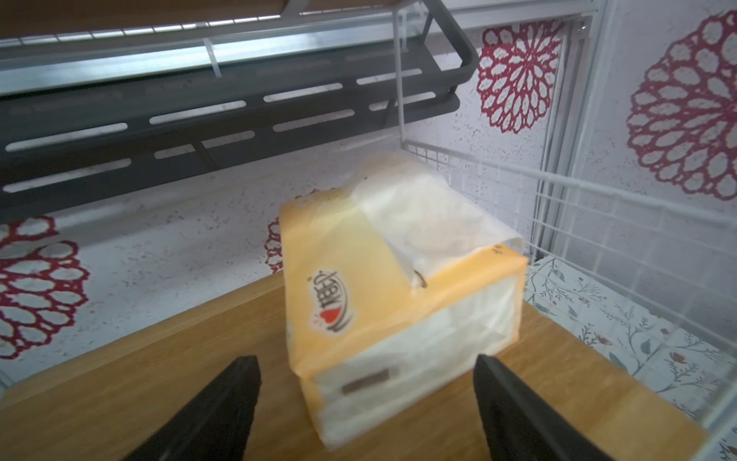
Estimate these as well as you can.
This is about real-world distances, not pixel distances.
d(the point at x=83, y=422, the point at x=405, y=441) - 17.4 cm
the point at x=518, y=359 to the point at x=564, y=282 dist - 46.7 cm
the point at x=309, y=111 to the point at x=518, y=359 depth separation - 11.4 cm
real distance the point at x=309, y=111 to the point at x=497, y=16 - 28.9 cm
